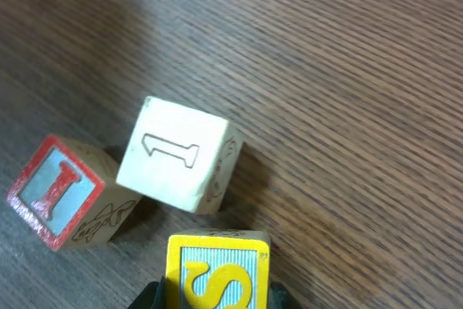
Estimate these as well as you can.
Sorting the cube at x=66, y=196 and the yellow block at x=217, y=270 by pixel x in ascending order, which comes first, the yellow block at x=217, y=270 or the cube at x=66, y=196?
The cube
From the camera's view, which way should the cube at x=66, y=196 be slid if it is meant to get closer to the yellow block at x=217, y=270 sideways: right or left?
Right
